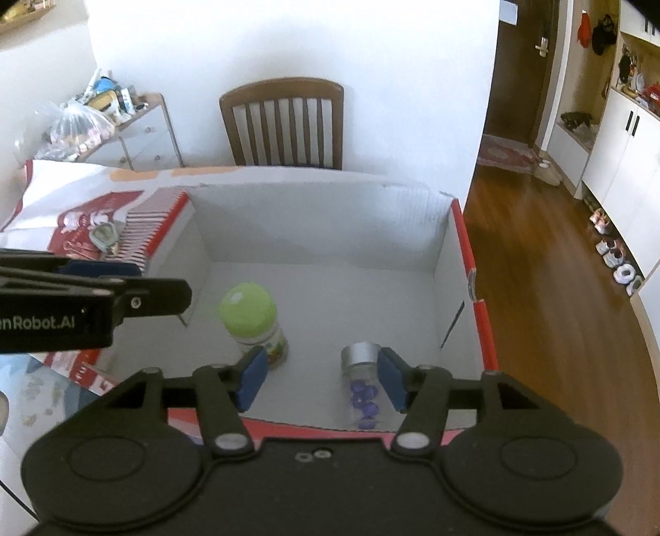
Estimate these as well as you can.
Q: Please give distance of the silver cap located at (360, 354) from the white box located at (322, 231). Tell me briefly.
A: Roughly 0.138 meters in a straight line.
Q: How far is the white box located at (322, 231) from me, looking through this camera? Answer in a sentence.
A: The white box located at (322, 231) sits about 0.320 meters away.
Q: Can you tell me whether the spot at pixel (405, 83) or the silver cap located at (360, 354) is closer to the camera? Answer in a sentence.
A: The silver cap located at (360, 354) is closest.
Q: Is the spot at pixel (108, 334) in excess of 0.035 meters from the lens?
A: yes
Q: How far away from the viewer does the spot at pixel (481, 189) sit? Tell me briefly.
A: About 1.778 meters.
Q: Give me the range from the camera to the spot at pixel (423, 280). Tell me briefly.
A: Somewhere near 0.334 meters.
